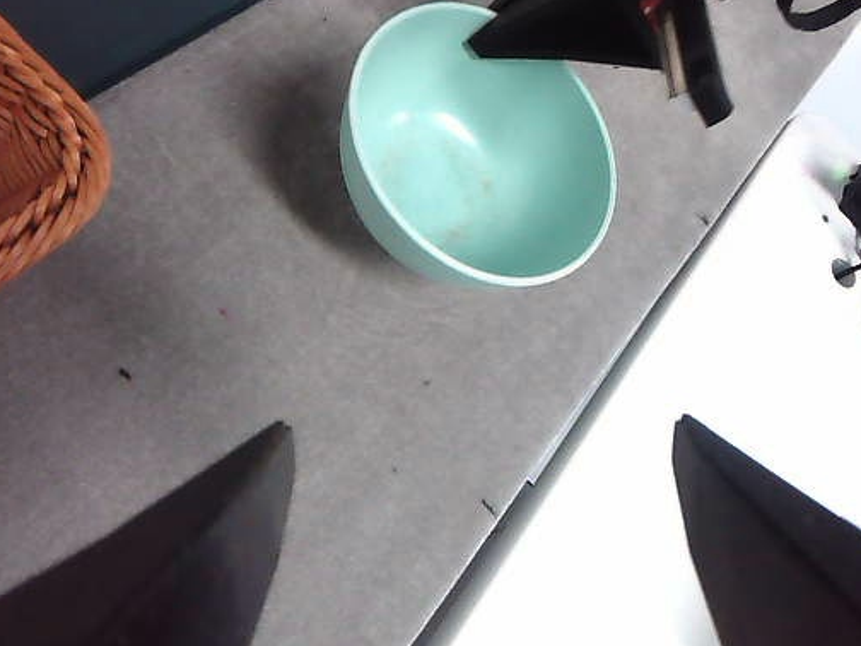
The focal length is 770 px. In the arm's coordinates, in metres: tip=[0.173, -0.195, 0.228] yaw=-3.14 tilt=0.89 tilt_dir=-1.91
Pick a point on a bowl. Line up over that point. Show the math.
Bowl: pixel (482, 168)
Going straight down, the gripper lands at: (284, 563)
Gap right in the picture ≈ 0.070 m
Gap up in the picture ≈ 0.176 m
Picture right, in the arm's axes = (cos(yaw), sin(yaw)) = (cos(-3.14), sin(-3.14)) = (-1.000, -0.002)
Picture up, in the arm's axes = (-sin(yaw), cos(yaw)) = (0.002, -1.000)
Move = gap right × picture right + gap up × picture up = 0.070 × (-1.000, -0.002) + 0.176 × (0.002, -1.000) = (-0.070, -0.176) m
New position = tip + move = (0.173, -0.195) + (-0.070, -0.176) = (0.103, -0.371) m
Length of the move = √((-0.070)² + (-0.176)²) = 0.189 m
Lined up before the move (within 0.02 m)? 0.189 ≥ 0.02, so no
